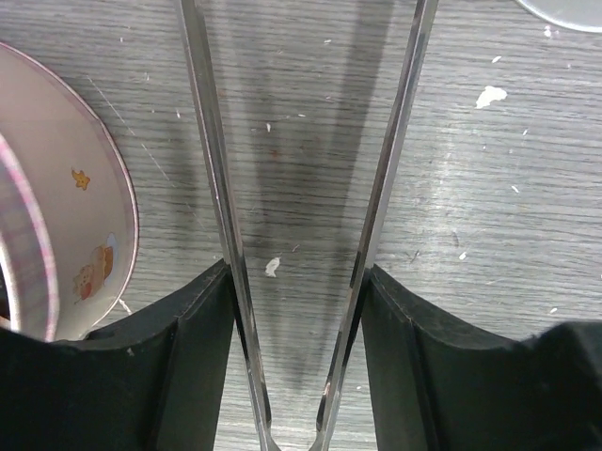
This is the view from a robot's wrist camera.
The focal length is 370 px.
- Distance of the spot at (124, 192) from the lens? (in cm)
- 14.4cm.
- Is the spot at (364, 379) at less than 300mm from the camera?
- Yep.
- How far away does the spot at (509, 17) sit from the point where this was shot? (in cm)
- 12.8cm.
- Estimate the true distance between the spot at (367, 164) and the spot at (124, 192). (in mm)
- 95mm.
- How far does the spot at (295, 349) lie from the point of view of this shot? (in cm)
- 16.7cm.
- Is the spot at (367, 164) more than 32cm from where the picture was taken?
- Nope.
